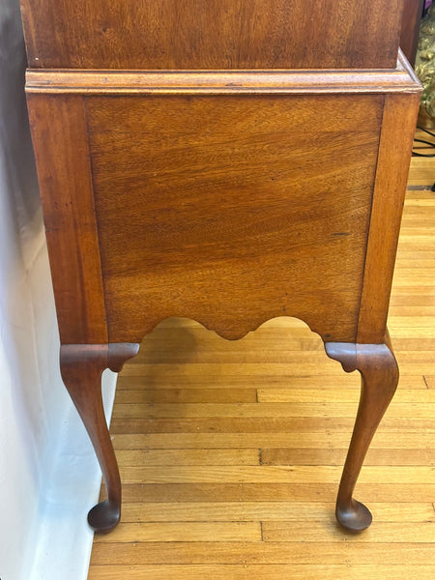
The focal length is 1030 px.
how far away is the cabinet top molding at [223, 81] from the camera in this shot
Measure in m. Number only.
=> 1.41
